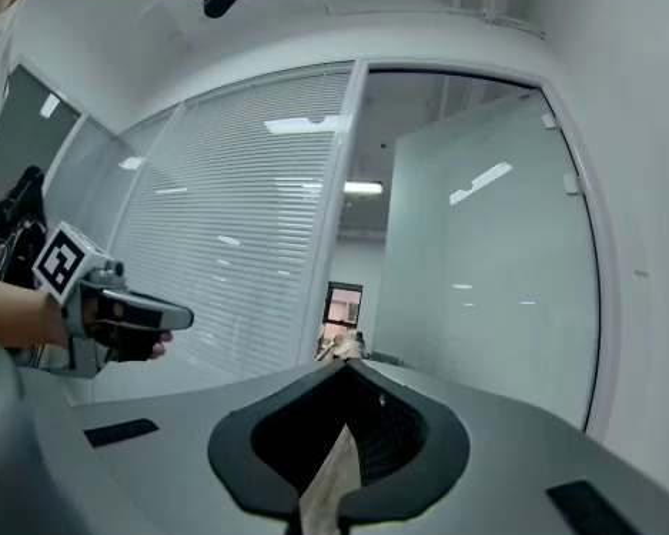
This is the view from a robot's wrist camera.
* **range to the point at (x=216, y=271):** 67.8 centimeters
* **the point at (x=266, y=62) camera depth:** 96.2 centimeters
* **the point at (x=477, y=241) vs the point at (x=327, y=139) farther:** the point at (x=327, y=139)
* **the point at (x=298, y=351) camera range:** 54.7 centimeters
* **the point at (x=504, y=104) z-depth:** 61.8 centimeters
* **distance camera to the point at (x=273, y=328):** 58.8 centimeters
